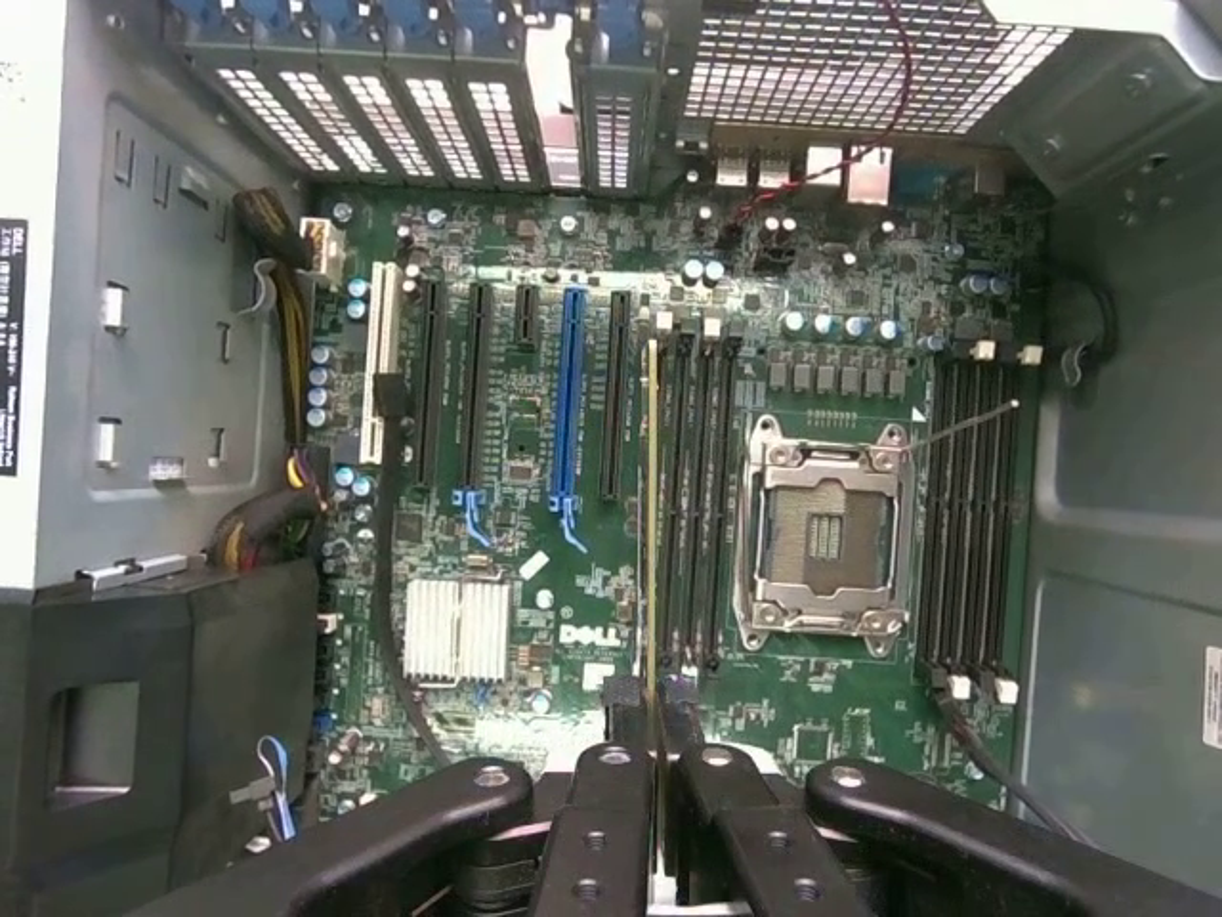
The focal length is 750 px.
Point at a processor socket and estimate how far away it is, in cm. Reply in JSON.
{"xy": [825, 507], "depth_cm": 32.7}
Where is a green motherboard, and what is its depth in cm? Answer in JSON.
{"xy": [617, 363], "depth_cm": 32.6}
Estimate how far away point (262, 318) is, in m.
0.30
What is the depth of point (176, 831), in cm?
21.4
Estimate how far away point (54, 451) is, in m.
0.19
